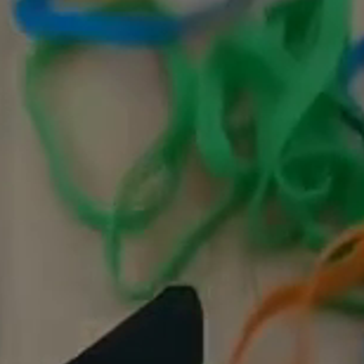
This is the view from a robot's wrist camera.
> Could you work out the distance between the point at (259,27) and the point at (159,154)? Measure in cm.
4.1
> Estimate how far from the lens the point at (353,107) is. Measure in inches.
6.7
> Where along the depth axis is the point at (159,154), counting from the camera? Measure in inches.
7.1
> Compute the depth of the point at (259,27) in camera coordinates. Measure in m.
0.188
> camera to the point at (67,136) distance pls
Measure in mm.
188
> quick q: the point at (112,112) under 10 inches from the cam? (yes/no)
Yes.
